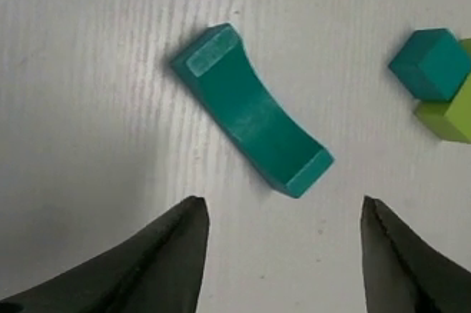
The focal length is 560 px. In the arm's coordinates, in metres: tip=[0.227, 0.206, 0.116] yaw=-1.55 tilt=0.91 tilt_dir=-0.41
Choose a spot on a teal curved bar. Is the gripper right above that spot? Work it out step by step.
Teal curved bar: at (212, 66)
Spot straight below the gripper: (179, 169)
Gap right in the image ≈ 0.008 m
Gap up in the image ≈ 0.043 m
Image right, in the arm's axes = (cos(yaw), sin(yaw)) = (cos(-1.55), sin(-1.55)) = (0.021, -1.000)
Image up, in the arm's axes = (-sin(yaw), cos(yaw)) = (1.000, 0.021)
Move = gap right · image right + gap up · image up = 0.008 · (0.021, -1.000) + 0.043 · (1.000, 0.021) = (0.043, -0.007) m
Target = tip + move = (0.227, 0.206) + (0.043, -0.007) = (0.270, 0.199) m
Length of the move = √(0.043² + (-0.007)²) = 0.044 m
Lined up (within 0.02 m)? 0.044 ≥ 0.02, so no
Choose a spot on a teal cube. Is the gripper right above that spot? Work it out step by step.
Teal cube: at (431, 66)
Spot straight below the gripper: (179, 169)
Gap right in the image ≈ 0.113 m
Gap up in the image ≈ 0.047 m
Image right, in the arm's axes = (cos(yaw), sin(yaw)) = (cos(-1.55), sin(-1.55)) = (0.021, -1.000)
Image up, in the arm's axes = (-sin(yaw), cos(yaw)) = (1.000, 0.021)
Move = gap right · image right + gap up · image up = 0.113 · (0.021, -1.000) + 0.047 · (1.000, 0.021) = (0.049, -0.112) m
Target = tip + move = (0.227, 0.206) + (0.049, -0.112) = (0.276, 0.094) m
Length of the move = √(0.049² + (-0.112)²) = 0.122 m
Lined up (within 0.02 m)? 0.122 ≥ 0.02, so no
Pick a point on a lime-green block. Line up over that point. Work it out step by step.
Lime-green block: at (457, 120)
Spot straight below the gripper: (179, 169)
Gap right in the image ≈ 0.130 m
Gap up in the image ≈ 0.020 m
Image right, in the arm's axes = (cos(yaw), sin(yaw)) = (cos(-1.55), sin(-1.55)) = (0.021, -1.000)
Image up, in the arm's axes = (-sin(yaw), cos(yaw)) = (1.000, 0.021)
Move = gap right · image right + gap up · image up = 0.130 · (0.021, -1.000) + 0.020 · (1.000, 0.021) = (0.023, -0.130) m
Target = tip + move = (0.227, 0.206) + (0.023, -0.130) = (0.250, 0.076) m
Length of the move = √(0.023² + (-0.130)²) = 0.132 m
Lined up before moving (within 0.02 m)? 0.132 ≥ 0.02, so no
